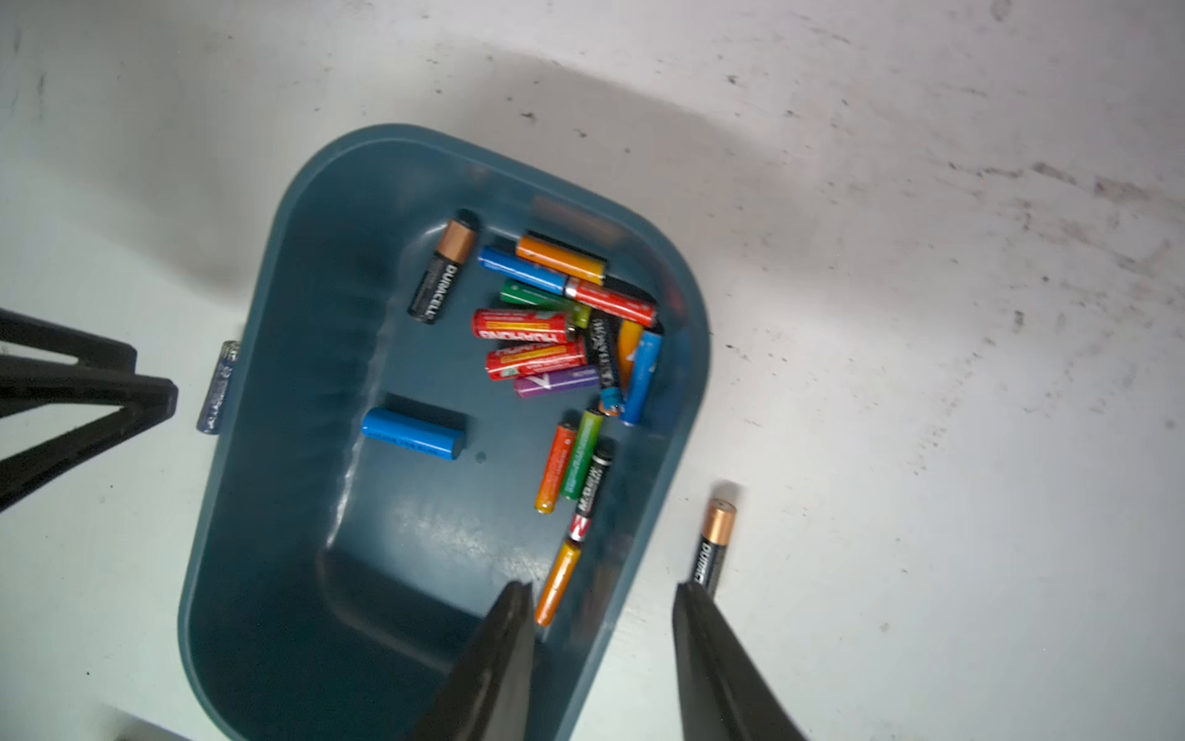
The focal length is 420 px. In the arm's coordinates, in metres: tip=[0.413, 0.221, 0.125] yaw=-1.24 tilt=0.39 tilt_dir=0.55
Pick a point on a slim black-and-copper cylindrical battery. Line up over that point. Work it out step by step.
Slim black-and-copper cylindrical battery: at (722, 513)
Spot straight below the gripper: (614, 460)
Gap right in the image: about 0.051 m
Gap up in the image: about -0.021 m
Image right, in the arm's axes = (cos(yaw), sin(yaw)) = (cos(-1.24), sin(-1.24)) = (0.325, -0.946)
Image up, in the arm's axes = (-sin(yaw), cos(yaw)) = (0.946, 0.325)
Move = gap right * image right + gap up * image up = 0.051 * (0.325, -0.946) + (-0.021) * (0.946, 0.325) = (-0.003, -0.055) m
New position = tip + move = (0.413, 0.221) + (-0.003, -0.055) = (0.410, 0.166) m
Length of the move = sqrt((-0.003)^2 + (-0.055)^2) = 0.055 m
Lined up before moving (within 0.02 m)? 0.055 >= 0.02, so no
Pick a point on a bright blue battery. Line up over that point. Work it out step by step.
Bright blue battery: at (503, 263)
Spot straight below the gripper: (614, 460)
Gap right in the image: about -0.052 m
Gap up in the image: about 0.088 m
Image right, in the arm's axes = (cos(yaw), sin(yaw)) = (cos(-1.24), sin(-1.24)) = (0.325, -0.946)
Image up, in the arm's axes = (-sin(yaw), cos(yaw)) = (0.946, 0.325)
Move = gap right * image right + gap up * image up = -0.052 * (0.325, -0.946) + 0.088 * (0.946, 0.325) = (0.066, 0.078) m
New position = tip + move = (0.413, 0.221) + (0.066, 0.078) = (0.479, 0.299) m
Length of the move = sqrt(0.066^2 + 0.078^2) = 0.102 m
Lined up before moving (within 0.02 m)? 0.102 >= 0.02, so no
